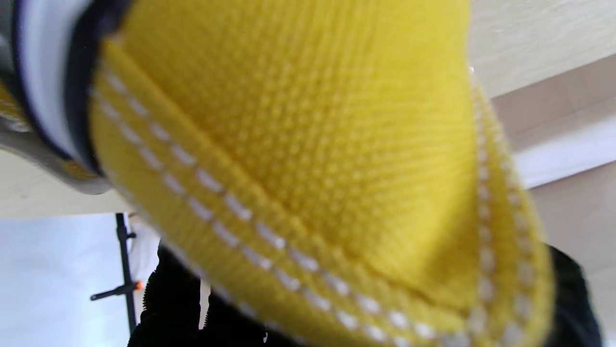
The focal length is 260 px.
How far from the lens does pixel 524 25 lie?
229 millimetres

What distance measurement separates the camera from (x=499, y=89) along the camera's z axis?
1.269 feet

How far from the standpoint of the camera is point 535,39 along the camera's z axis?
0.26m

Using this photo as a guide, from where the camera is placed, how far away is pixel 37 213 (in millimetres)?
402

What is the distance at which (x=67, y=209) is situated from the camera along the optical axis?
42.6cm
